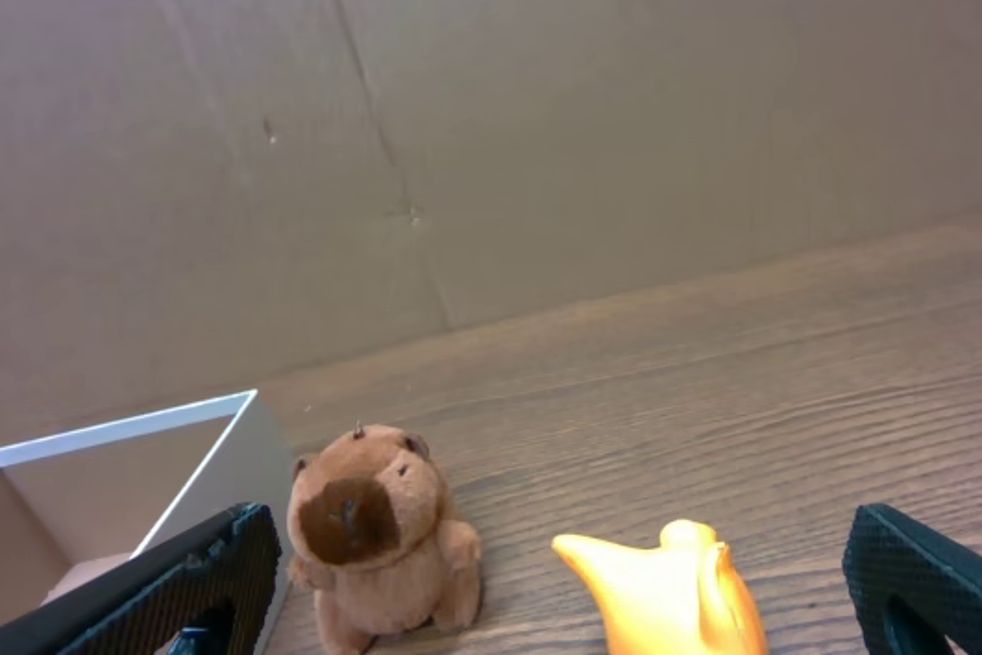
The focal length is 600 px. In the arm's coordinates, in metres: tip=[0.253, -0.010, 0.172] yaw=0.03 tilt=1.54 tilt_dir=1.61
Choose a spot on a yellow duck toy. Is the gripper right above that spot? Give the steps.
Yellow duck toy: at (679, 591)
Where the gripper would land: below the picture
Error right in the picture ~ 0.020 m
Error up in the picture ~ 0.086 m
Picture right, in the arm's axes = (cos(yaw), sin(yaw)) = (cos(0.03), sin(0.03)) = (1.000, 0.030)
Picture up, in the arm's axes = (-sin(yaw), cos(yaw)) = (-0.030, 1.000)
Move = error right * picture right + error up * picture up = 0.020 * (1.000, 0.030) + 0.086 * (-0.030, 1.000) = (0.017, 0.087) m
Goal = tip + move = (0.253, -0.010) + (0.017, 0.087) = (0.270, 0.077) m
Distance to move = sqrt(0.017**2 + 0.087**2) = 0.089 m
Lined up (within 0.02 m)? 0.089 >= 0.02, so no
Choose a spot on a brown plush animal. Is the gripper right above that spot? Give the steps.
Brown plush animal: at (368, 531)
Where the gripper would land: below the picture
Error right in the picture ~ -0.108 m
Error up in the picture ~ 0.123 m
Picture right, in the arm's axes = (cos(yaw), sin(yaw)) = (cos(0.03), sin(0.03)) = (1.000, 0.030)
Picture up, in the arm's axes = (-sin(yaw), cos(yaw)) = (-0.030, 1.000)
Move = error right * picture right + error up * picture up = -0.108 * (1.000, 0.030) + 0.123 * (-0.030, 1.000) = (-0.112, 0.120) m
Goal = tip + move = (0.253, -0.010) + (-0.112, 0.120) = (0.141, 0.110) m
Distance to move = sqrt((-0.112)**2 + 0.120**2) = 0.164 m
Lined up (within 0.02 m)? 0.164 >= 0.02, so no
